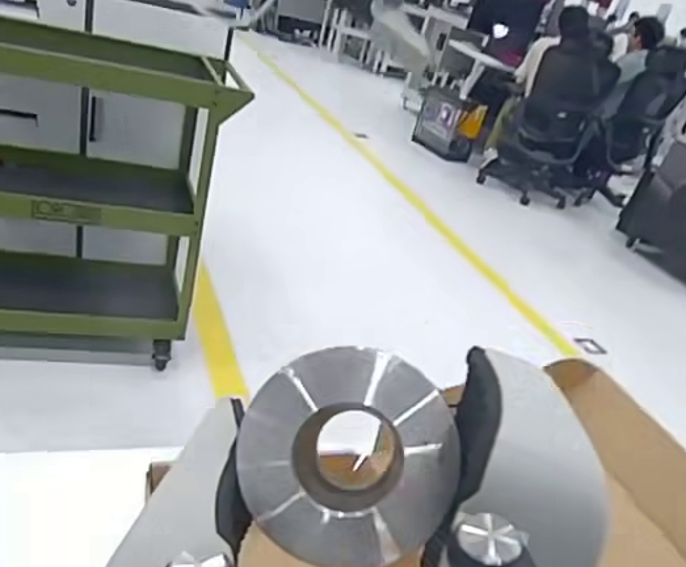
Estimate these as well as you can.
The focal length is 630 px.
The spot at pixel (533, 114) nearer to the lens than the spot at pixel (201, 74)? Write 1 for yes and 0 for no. 0
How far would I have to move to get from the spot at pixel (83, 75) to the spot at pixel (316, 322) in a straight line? 1.01 m.
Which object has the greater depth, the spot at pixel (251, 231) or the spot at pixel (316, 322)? The spot at pixel (251, 231).
